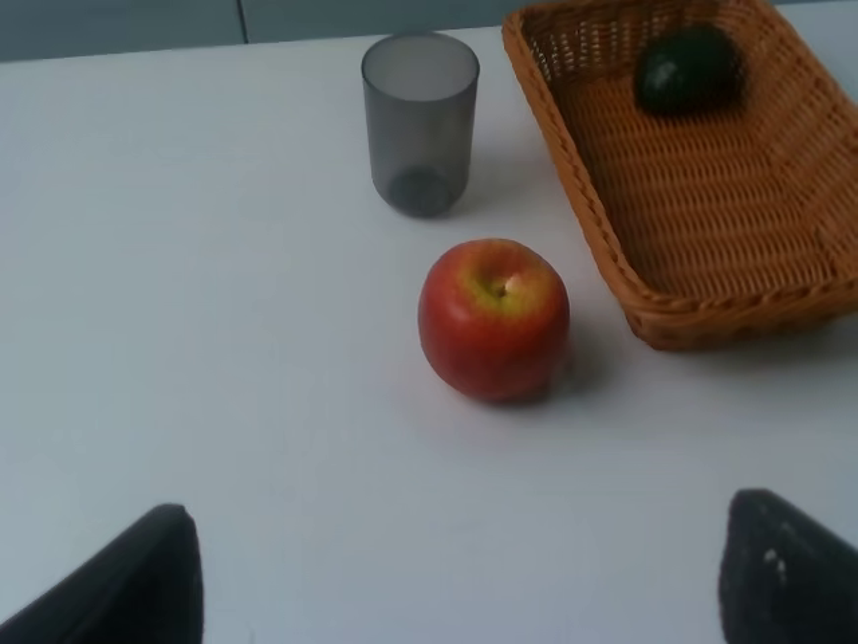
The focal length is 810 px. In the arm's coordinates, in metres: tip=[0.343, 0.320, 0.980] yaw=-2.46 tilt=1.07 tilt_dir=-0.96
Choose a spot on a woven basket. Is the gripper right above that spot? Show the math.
Woven basket: pixel (699, 313)
Spot straight below the gripper: below the image
Gap right in the image ≈ 0.145 m
Gap up in the image ≈ 0.193 m
Image right, in the arm's axes = (cos(yaw), sin(yaw)) = (cos(-2.46), sin(-2.46)) = (-0.777, -0.630)
Image up, in the arm's axes = (-sin(yaw), cos(yaw)) = (0.630, -0.777)
Move = gap right · image right + gap up · image up = 0.145 · (-0.777, -0.630) + 0.193 · (0.630, -0.777) = (0.009, -0.241) m
New position = tip + move = (0.343, 0.320) + (0.009, -0.241) = (0.352, 0.079) m
Length of the move = √(0.009² + (-0.241)²) = 0.241 m
Lined up (within 0.02 m)? 0.241 ≥ 0.02, so no
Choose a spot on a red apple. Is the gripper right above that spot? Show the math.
Red apple: pixel (494, 321)
Spot straight below the gripper: below the image
Gap right in the image ≈ 0.047 m
Gap up in the image ≈ 0.185 m
Image right, in the arm's axes = (cos(yaw), sin(yaw)) = (cos(-2.46), sin(-2.46)) = (-0.777, -0.630)
Image up, in the arm's axes = (-sin(yaw), cos(yaw)) = (0.630, -0.777)
Move = gap right · image right + gap up · image up = 0.047 · (-0.777, -0.630) + 0.185 · (0.630, -0.777) = (0.080, -0.173) m
New position = tip + move = (0.343, 0.320) + (0.080, -0.173) = (0.423, 0.147) m
Length of the move = √(0.080² + (-0.173)²) = 0.191 m
Lined up (within 0.02 m)? 0.191 ≥ 0.02, so no
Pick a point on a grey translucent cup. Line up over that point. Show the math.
Grey translucent cup: pixel (420, 125)
Spot straight below the gripper: below the image
Gap right in the image ≈ 0.011 m
Gap up in the image ≈ 0.315 m
Image right, in the arm's axes = (cos(yaw), sin(yaw)) = (cos(-2.46), sin(-2.46)) = (-0.777, -0.630)
Image up, in the arm's axes = (-sin(yaw), cos(yaw)) = (0.630, -0.777)
Move = gap right · image right + gap up · image up = 0.011 · (-0.777, -0.630) + 0.315 · (0.630, -0.777) = (0.190, -0.252) m
New position = tip + move = (0.343, 0.320) + (0.190, -0.252) = (0.533, 0.068) m
Length of the move = √(0.190² + (-0.252)²) = 0.316 m
Lined up already (within 0.02 m)? 0.316 ≥ 0.02, so no
